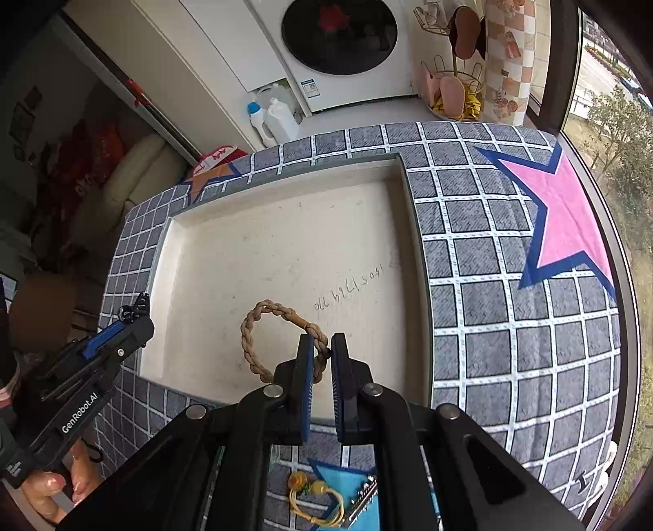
[request] Given the spot at (389, 238) and the spot at (326, 131), return the one farther from the camera.
[reply] the spot at (326, 131)
[request] Could you estimate how far the spot at (159, 206) is from the camera? Measure in metres.
[reply] about 0.366 metres
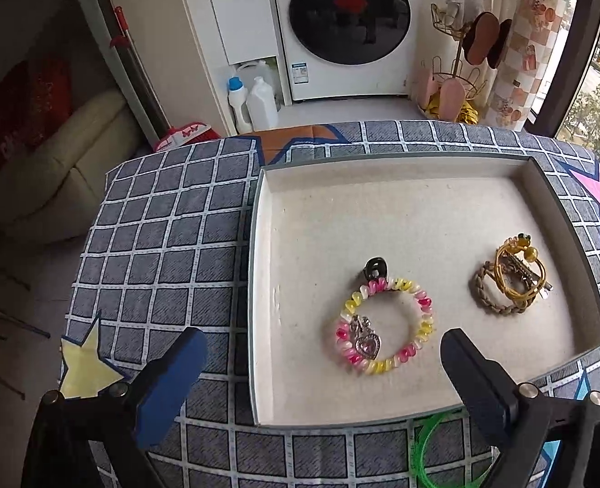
[request] Given the spot at (142, 128) and the spot at (406, 291), return the one farther from the camera.
[reply] the spot at (142, 128)
[request] Could you estimate how far the spot at (286, 274) is from the camera? Measure in metres.
[reply] about 0.229 metres
